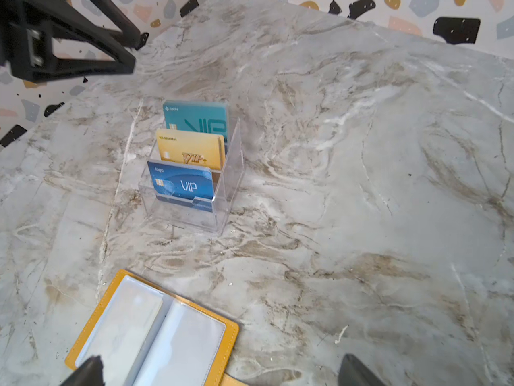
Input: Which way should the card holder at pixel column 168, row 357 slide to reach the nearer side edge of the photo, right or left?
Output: Left
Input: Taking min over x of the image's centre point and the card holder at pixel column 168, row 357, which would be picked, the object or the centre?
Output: The object
